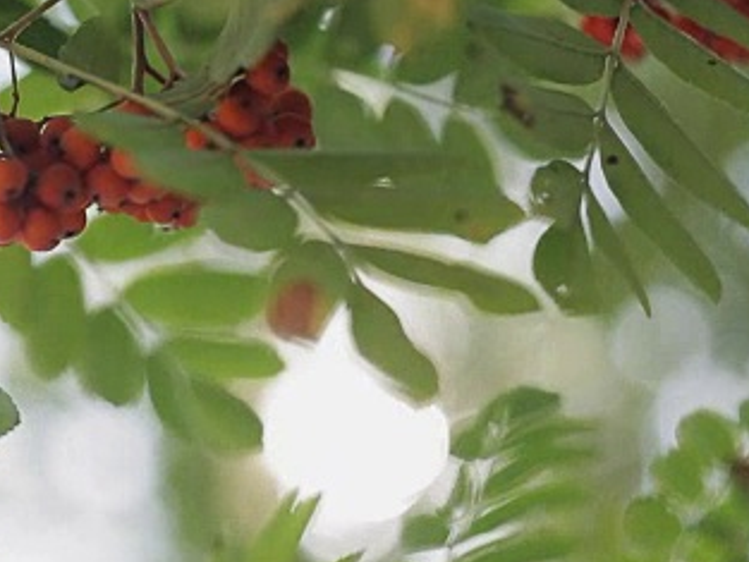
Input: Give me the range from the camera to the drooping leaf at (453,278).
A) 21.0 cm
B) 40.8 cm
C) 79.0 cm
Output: B
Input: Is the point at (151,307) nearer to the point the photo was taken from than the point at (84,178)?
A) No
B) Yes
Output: A
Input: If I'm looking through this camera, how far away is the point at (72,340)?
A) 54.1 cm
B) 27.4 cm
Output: A
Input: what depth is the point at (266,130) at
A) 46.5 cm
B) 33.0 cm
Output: A
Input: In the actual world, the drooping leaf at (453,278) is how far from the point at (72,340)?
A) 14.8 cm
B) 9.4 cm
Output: A
